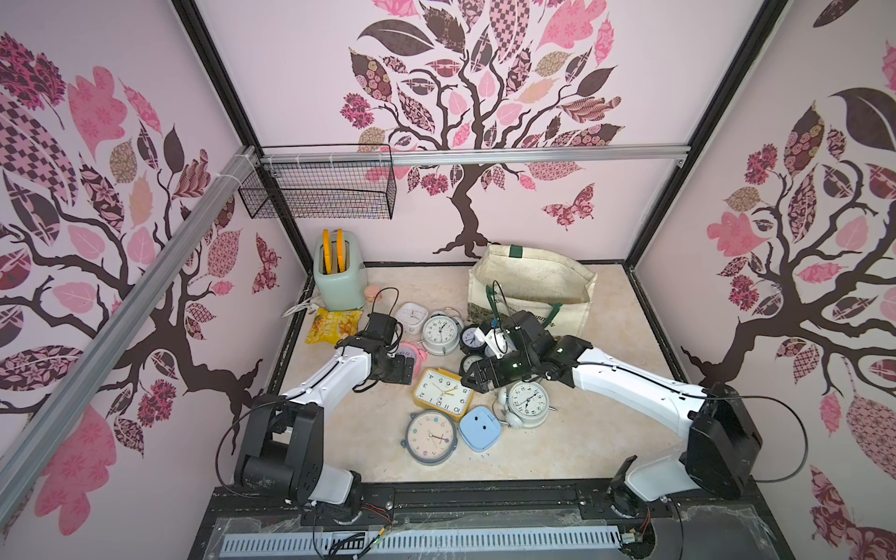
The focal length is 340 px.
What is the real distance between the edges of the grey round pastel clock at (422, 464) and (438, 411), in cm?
12.4
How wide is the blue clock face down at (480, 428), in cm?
9.3
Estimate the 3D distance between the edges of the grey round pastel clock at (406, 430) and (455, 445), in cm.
12.6
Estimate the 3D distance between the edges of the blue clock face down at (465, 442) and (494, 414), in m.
0.097
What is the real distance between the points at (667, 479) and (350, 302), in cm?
90.1
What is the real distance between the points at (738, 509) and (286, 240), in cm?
140.7
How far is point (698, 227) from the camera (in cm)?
91.2
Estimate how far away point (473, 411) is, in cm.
85.8
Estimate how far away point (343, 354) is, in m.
0.594
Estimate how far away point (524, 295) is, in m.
1.081
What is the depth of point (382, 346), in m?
0.681
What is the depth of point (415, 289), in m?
1.165
